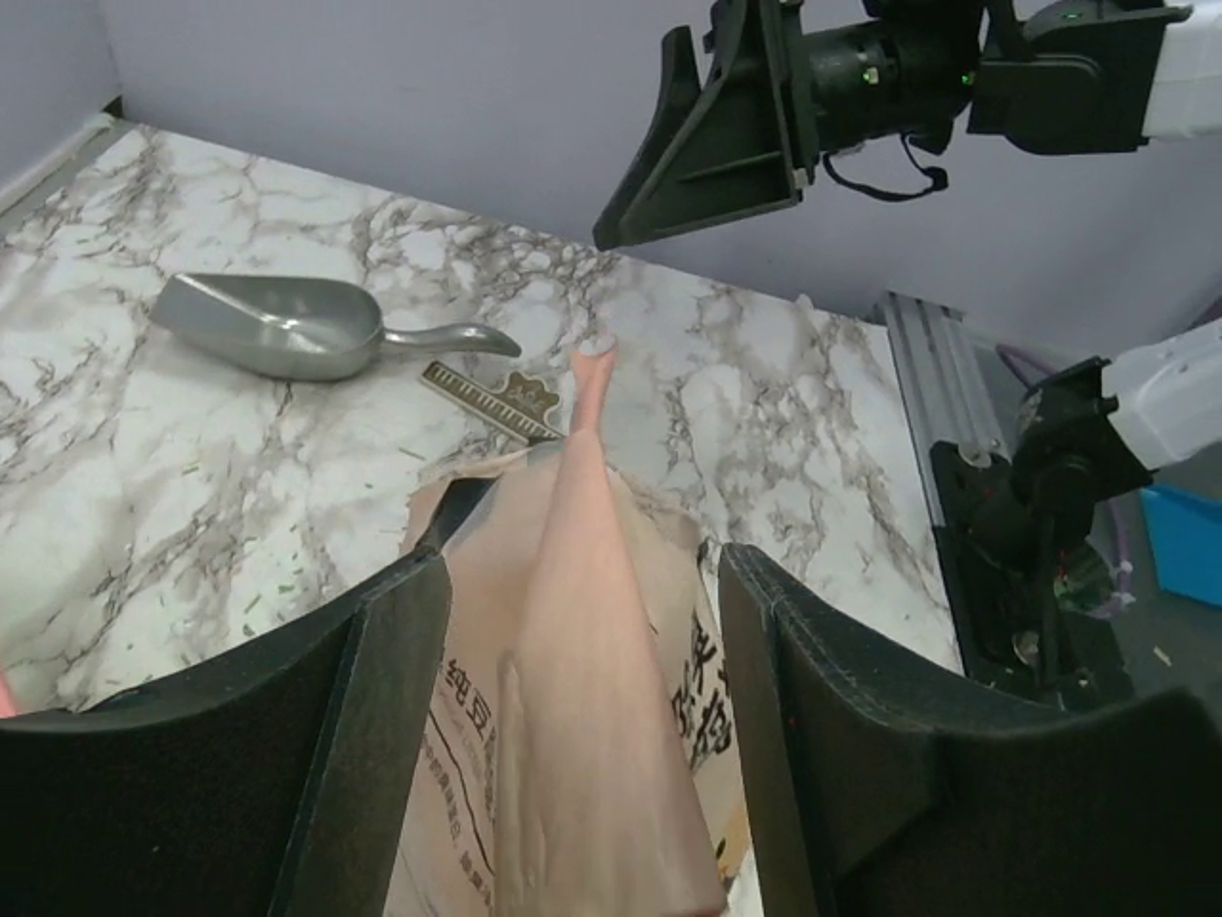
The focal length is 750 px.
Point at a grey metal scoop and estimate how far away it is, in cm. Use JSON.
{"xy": [302, 329], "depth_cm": 48.9}
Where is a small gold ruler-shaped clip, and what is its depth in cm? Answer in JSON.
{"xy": [516, 409], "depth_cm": 52.0}
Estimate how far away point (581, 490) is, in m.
0.165
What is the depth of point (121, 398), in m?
0.460
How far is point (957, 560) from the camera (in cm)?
54.2
